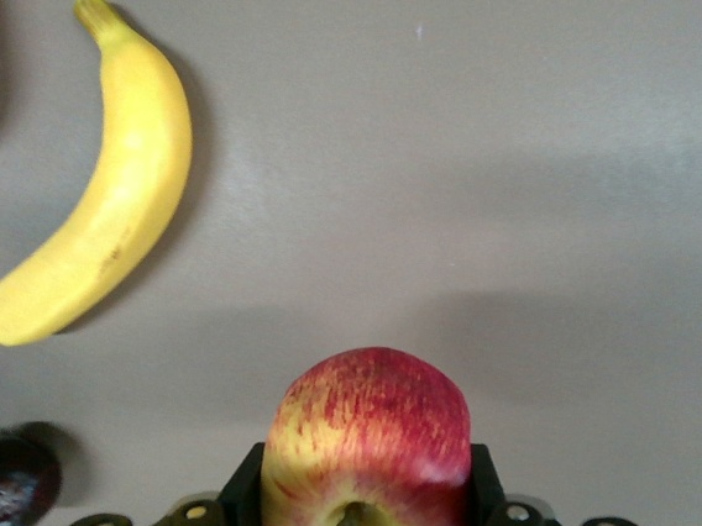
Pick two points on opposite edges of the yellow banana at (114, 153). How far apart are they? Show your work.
True span ≈ 15.4 cm
Opposite edges: (68, 325), (145, 39)
Span in the image = √((145 - 68)² + (325 - 39)²) = 296 px
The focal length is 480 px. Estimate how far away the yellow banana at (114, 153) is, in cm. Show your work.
Depth = focal length · true span / span in the image = 480 · 15.4 / 296 = 25.0 cm
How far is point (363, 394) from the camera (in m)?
0.136
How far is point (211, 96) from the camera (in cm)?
25.3
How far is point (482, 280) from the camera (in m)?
0.276
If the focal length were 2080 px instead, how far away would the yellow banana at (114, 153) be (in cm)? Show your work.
Depth = focal length · true span / span in the image = 2080 · 15.4 / 296 = 108.2 cm
